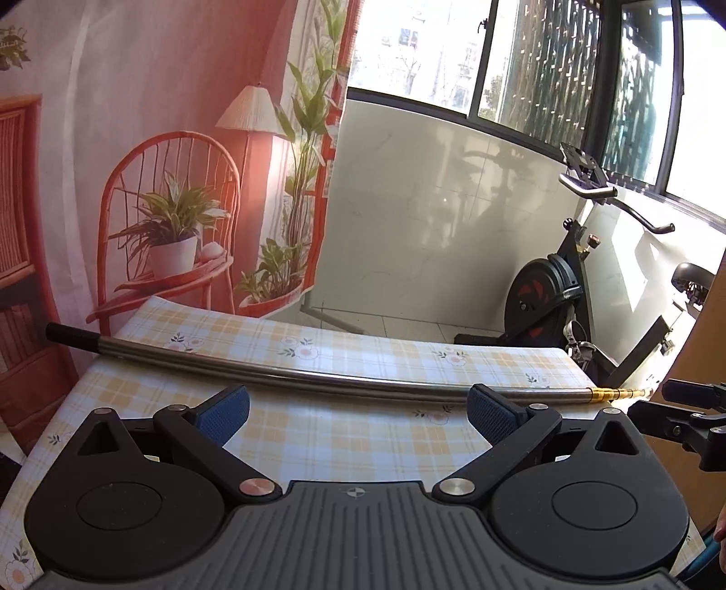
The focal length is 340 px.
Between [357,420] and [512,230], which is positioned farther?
[512,230]

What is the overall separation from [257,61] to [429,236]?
42.19 inches

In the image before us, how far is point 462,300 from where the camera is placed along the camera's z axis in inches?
65.92

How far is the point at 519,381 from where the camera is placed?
562 millimetres

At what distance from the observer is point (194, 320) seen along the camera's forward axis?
0.55m

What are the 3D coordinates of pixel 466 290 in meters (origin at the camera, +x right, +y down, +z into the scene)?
(0.554, -0.082, 1.651)

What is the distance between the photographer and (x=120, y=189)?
0.50m

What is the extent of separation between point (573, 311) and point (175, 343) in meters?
1.28

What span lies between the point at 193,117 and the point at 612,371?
54.02 inches

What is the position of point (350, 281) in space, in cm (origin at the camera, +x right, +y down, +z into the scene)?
(-2.6, -11.7, 156.1)

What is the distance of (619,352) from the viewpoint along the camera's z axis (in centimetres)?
106.9

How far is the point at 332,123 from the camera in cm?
107.6

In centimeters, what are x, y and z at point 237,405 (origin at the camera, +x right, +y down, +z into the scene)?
(-4.5, 3.7, 11.9)

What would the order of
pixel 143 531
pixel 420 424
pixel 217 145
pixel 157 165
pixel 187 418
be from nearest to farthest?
pixel 143 531 < pixel 187 418 < pixel 420 424 < pixel 157 165 < pixel 217 145

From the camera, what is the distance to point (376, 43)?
3.855ft

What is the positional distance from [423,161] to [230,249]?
917 millimetres

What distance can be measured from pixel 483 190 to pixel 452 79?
1.825 feet

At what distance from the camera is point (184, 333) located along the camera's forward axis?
508mm

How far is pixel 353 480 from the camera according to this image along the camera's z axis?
34.2cm

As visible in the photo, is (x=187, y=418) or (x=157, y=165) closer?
(x=187, y=418)

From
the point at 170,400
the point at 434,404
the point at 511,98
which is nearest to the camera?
the point at 170,400

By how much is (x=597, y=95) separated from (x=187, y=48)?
194.1 cm

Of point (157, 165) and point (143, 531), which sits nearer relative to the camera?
point (143, 531)
